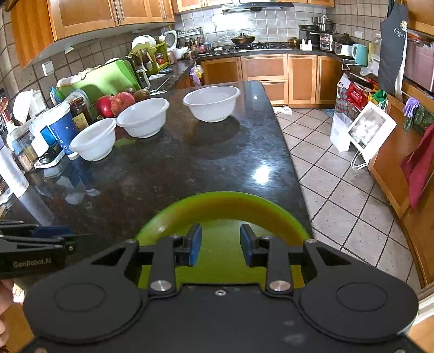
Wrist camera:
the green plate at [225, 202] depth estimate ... 23.4 cm
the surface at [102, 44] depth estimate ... 123.0 cm
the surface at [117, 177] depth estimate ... 35.4 cm
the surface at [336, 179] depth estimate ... 161.7 cm
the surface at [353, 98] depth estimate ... 166.4 cm
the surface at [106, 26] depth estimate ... 82.1 cm
